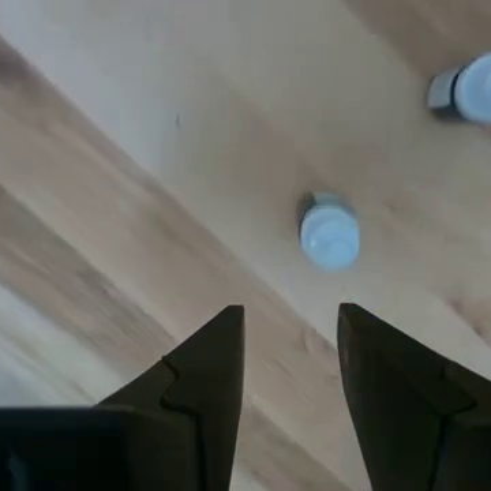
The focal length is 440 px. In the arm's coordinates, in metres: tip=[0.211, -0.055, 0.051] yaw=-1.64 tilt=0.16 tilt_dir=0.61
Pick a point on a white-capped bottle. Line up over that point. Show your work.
White-capped bottle: at (329, 233)
Where the gripper would land: (298, 265)
Offset right in the image ≈ 0.009 m
Offset up in the image ≈ 0.020 m
Image right, in the arm's axes = (cos(yaw), sin(yaw)) = (cos(-1.64), sin(-1.64)) = (-0.069, -0.998)
Image up, in the arm's axes = (-sin(yaw), cos(yaw)) = (0.998, -0.069)
Move = offset right * image right + offset up * image up = 0.009 * (-0.069, -0.998) + 0.020 * (0.998, -0.069) = (0.019, -0.010) m
New position = tip + move = (0.211, -0.055) + (0.019, -0.010) = (0.230, -0.065) m
Length of the move = sqrt(0.019^2 + (-0.010)^2) = 0.021 m
Lined up already (within 0.02 m)? 0.021 >= 0.02, so no
